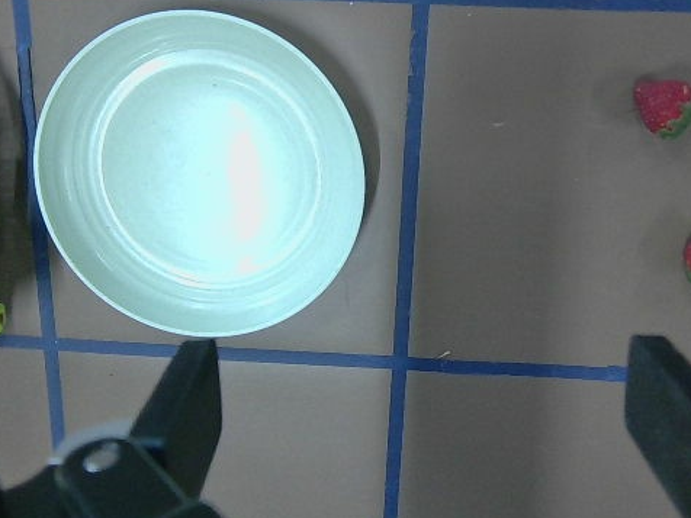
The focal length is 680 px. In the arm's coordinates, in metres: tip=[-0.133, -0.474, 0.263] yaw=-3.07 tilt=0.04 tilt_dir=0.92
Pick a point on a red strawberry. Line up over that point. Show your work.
Red strawberry: pixel (669, 103)
Where the gripper would land: (414, 149)
Error right in the picture ~ 0.140 m
Error up in the picture ~ 0.029 m
Picture right, in the arm's axes = (cos(yaw), sin(yaw)) = (cos(-3.07), sin(-3.07)) = (-0.997, -0.072)
Picture up, in the arm's axes = (-sin(yaw), cos(yaw)) = (0.072, -0.997)
Move = error right * picture right + error up * picture up = 0.140 * (-0.997, -0.072) + 0.029 * (0.072, -0.997) = (-0.137, -0.039) m
Goal = tip + move = (-0.133, -0.474) + (-0.137, -0.039) = (-0.270, -0.513) m
Distance to move = sqrt((-0.137)**2 + (-0.039)**2) = 0.142 m
Lined up before moving (within 0.02 m)? 0.142 >= 0.02, so no
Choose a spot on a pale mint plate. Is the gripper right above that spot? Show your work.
Pale mint plate: pixel (198, 167)
Where the gripper would land: (414, 149)
Error right in the picture ~ -0.131 m
Error up in the picture ~ -0.008 m
Picture right, in the arm's axes = (cos(yaw), sin(yaw)) = (cos(-3.07), sin(-3.07)) = (-0.997, -0.072)
Picture up, in the arm's axes = (-sin(yaw), cos(yaw)) = (0.072, -0.997)
Move = error right * picture right + error up * picture up = -0.131 * (-0.997, -0.072) + (-0.008) * (0.072, -0.997) = (0.130, 0.017) m
Goal = tip + move = (-0.133, -0.474) + (0.130, 0.017) = (-0.003, -0.457) m
Distance to move = sqrt(0.130**2 + 0.017**2) = 0.131 m
Lined up (within 0.02 m)? 0.131 >= 0.02, so no
